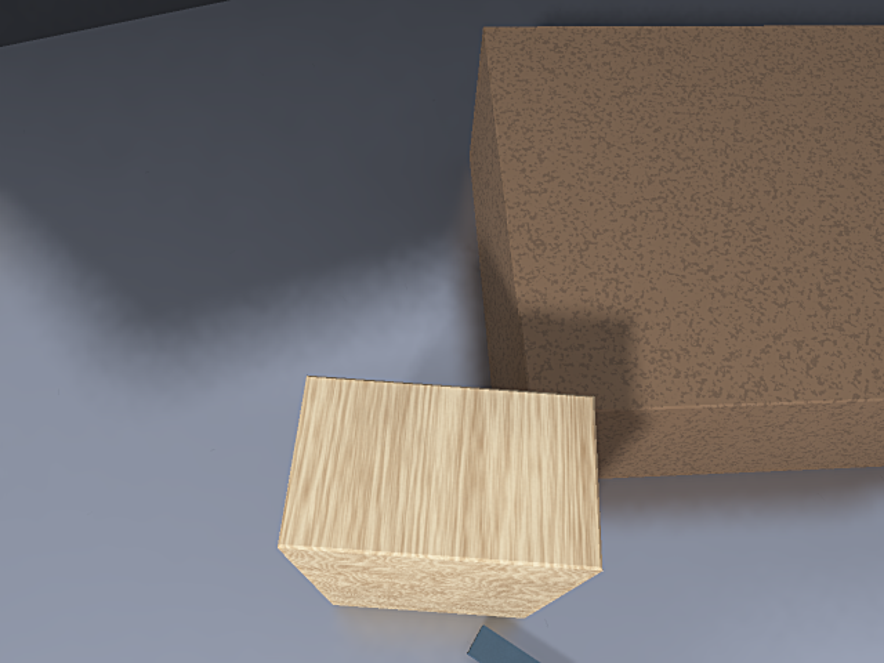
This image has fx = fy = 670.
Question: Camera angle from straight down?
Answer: roughly 28°

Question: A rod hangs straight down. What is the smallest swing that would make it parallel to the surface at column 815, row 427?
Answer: roughly 0°

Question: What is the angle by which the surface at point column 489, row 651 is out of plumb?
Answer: roughly 90°

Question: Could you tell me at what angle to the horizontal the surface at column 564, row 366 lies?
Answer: roughly 0°

